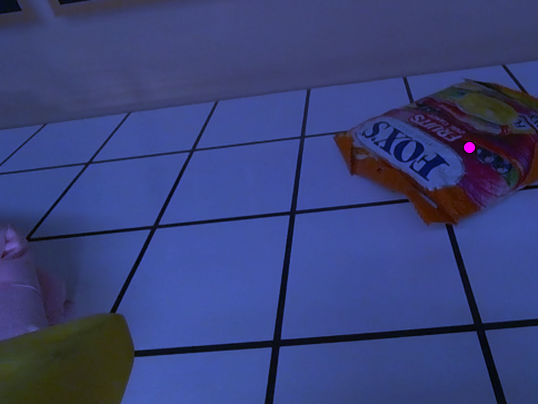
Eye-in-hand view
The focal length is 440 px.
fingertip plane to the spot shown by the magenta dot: 18.6 centimetres
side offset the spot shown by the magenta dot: Right: 8.2 centimetres
